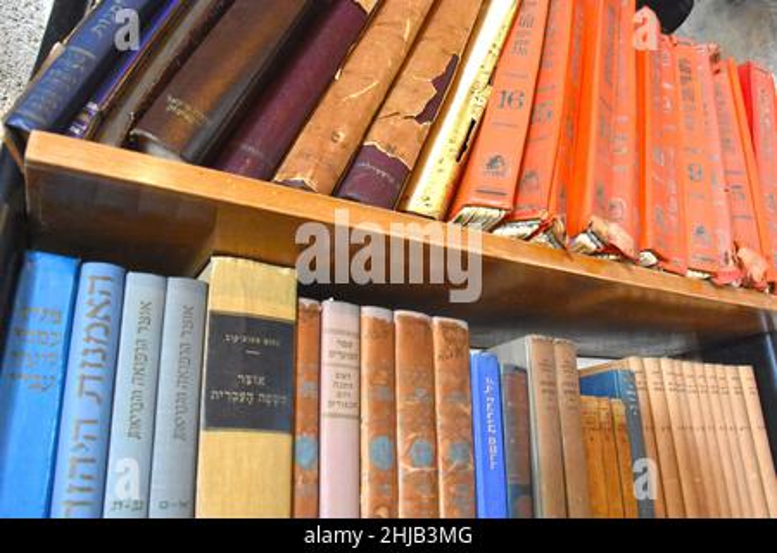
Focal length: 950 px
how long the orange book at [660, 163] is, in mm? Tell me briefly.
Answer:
About 272 mm.
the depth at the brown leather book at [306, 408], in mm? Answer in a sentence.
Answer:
The camera is 900 mm from the brown leather book at [306, 408].
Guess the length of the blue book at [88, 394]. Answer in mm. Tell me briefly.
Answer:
222 mm or so.
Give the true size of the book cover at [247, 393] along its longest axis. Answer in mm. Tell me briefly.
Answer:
Looks like 233 mm.
